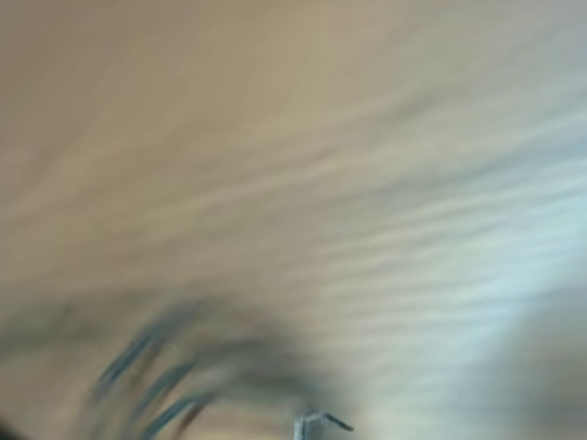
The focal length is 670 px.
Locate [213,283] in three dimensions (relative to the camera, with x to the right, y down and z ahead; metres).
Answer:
(-0.035, 0.028, 0.295)

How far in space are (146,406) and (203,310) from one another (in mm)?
52

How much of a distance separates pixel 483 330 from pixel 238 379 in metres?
0.106

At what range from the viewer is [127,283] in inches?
12.38

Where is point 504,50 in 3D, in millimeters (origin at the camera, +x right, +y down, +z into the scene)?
(82, -66, 257)

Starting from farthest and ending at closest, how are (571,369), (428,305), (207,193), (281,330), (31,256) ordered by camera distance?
(31,256) → (207,193) → (281,330) → (428,305) → (571,369)

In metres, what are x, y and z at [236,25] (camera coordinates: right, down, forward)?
(-0.026, -0.089, 0.310)

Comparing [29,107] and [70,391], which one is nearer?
[70,391]

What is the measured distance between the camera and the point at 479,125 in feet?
0.841

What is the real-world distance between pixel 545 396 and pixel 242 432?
12.4 centimetres

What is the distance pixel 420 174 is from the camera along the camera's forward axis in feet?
0.864

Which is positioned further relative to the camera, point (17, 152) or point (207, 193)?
point (17, 152)

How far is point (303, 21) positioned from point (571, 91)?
118 mm

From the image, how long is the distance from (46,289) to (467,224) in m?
0.209

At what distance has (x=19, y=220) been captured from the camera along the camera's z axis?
348mm

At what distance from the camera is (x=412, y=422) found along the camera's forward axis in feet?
0.822

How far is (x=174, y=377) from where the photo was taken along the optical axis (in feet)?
0.973

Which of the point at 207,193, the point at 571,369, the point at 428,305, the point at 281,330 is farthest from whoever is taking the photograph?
the point at 207,193

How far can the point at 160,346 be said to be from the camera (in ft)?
0.991

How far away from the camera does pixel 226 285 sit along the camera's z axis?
293 mm

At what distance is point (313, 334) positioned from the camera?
272mm

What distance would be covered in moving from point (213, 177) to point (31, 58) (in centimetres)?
13.5

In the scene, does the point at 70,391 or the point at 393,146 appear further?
the point at 70,391
